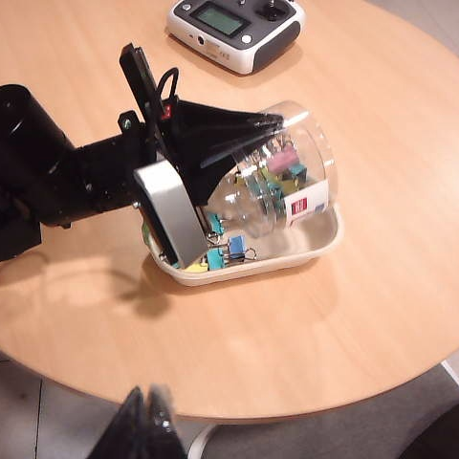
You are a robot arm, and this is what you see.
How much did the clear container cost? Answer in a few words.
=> Can't tell from the photo.
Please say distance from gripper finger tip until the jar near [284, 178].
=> 265 mm
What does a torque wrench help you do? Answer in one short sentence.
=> It helps you tighten a bolt to a set torque.
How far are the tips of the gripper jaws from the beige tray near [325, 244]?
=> 355 mm
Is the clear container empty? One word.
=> No
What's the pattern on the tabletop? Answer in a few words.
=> Light wood grain.
